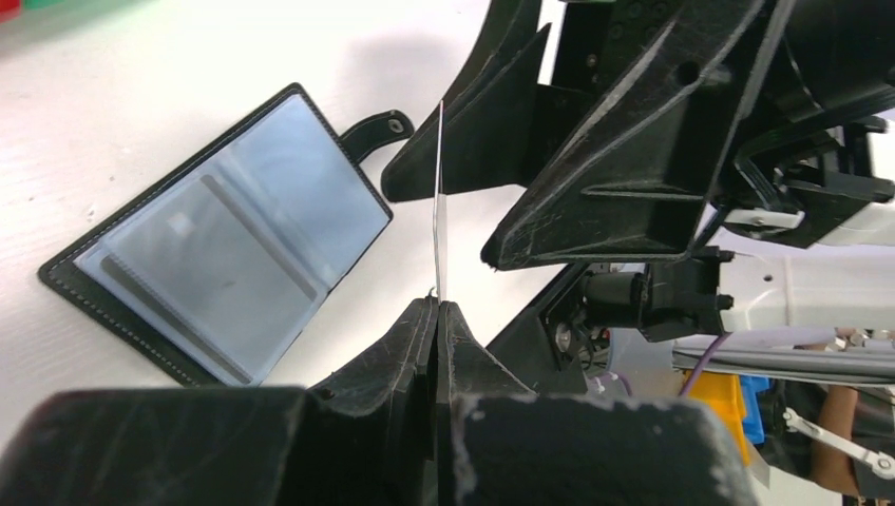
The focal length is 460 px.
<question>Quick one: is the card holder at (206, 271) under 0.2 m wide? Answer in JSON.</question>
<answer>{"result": true}</answer>
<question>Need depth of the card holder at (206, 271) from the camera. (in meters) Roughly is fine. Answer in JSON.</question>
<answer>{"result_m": 0.21}</answer>
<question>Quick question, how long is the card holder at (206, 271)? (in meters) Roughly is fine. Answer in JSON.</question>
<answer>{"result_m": 0.15}</answer>
